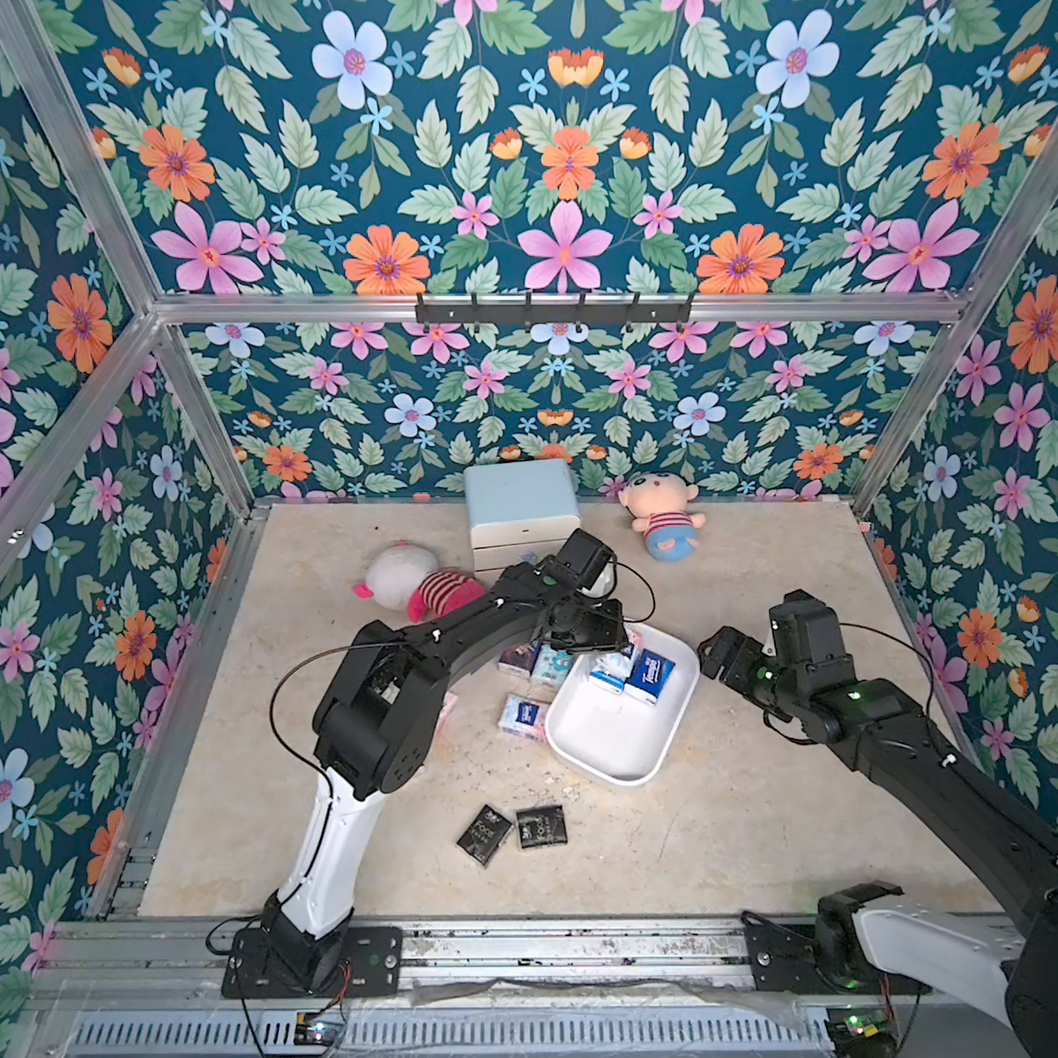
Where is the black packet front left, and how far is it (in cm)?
(488, 828), 83.0 cm
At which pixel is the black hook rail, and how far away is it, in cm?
(474, 314), 93.9 cm
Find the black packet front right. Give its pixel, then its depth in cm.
(538, 826), 83.3 cm
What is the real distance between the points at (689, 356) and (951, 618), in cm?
58.6
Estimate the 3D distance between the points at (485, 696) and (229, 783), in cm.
37.5
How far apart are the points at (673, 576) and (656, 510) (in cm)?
11.8
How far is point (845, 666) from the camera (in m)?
0.645
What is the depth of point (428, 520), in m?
1.204
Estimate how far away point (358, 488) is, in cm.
124.8
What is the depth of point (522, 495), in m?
1.017
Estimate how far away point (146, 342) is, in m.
0.932
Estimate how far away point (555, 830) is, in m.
0.825
